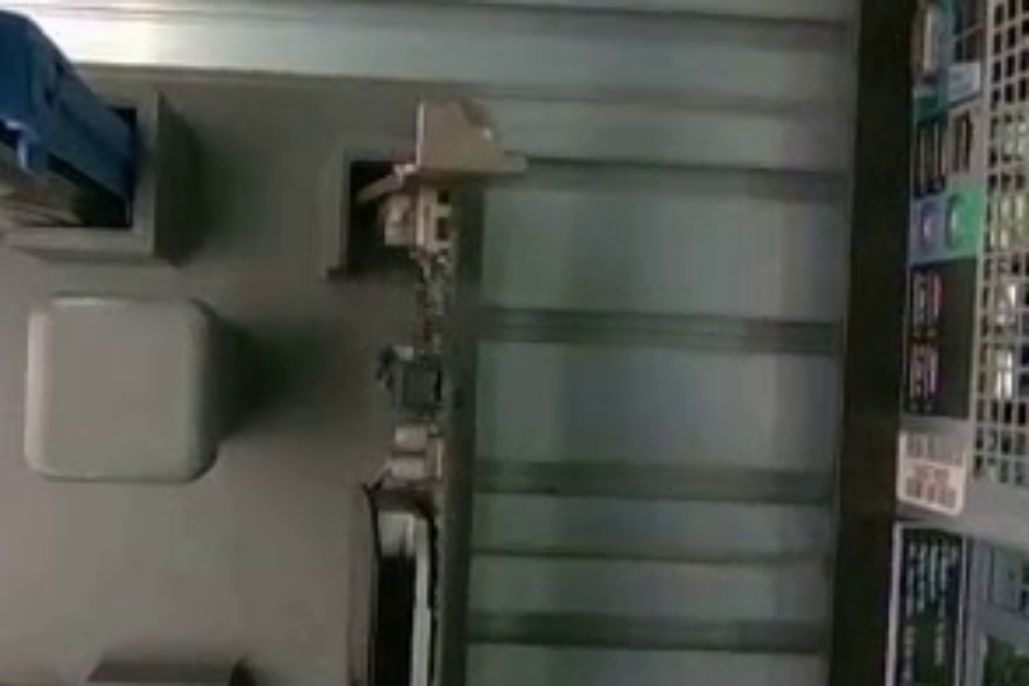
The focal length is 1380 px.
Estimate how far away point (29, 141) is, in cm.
22.5
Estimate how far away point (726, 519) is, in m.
0.36
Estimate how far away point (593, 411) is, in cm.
36.1
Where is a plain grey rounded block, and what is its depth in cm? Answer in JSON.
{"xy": [124, 372], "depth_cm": 21.3}
